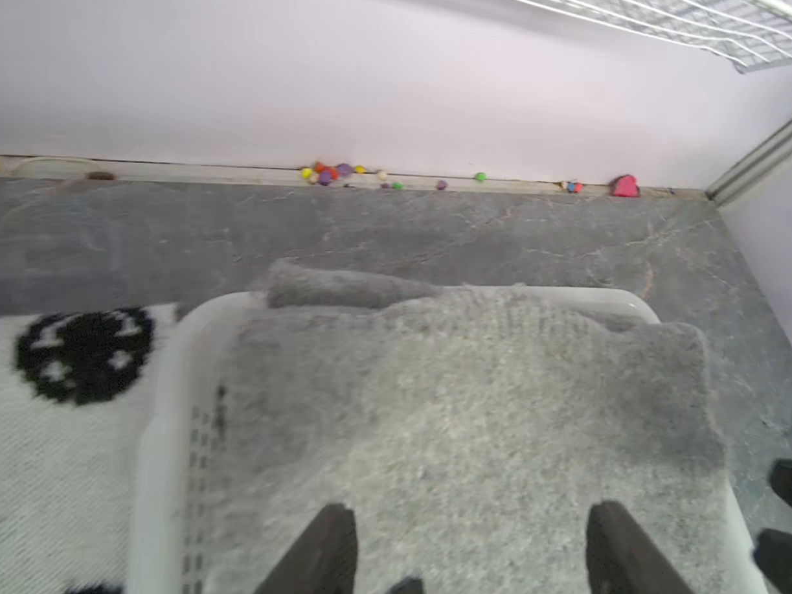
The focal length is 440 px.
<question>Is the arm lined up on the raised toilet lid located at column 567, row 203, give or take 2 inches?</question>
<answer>Raised toilet lid not visible</answer>
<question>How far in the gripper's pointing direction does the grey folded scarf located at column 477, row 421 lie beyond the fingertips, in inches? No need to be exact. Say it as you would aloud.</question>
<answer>Five inches</answer>
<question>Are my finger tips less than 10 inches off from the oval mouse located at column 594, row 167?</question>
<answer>Oval mouse not visible</answer>
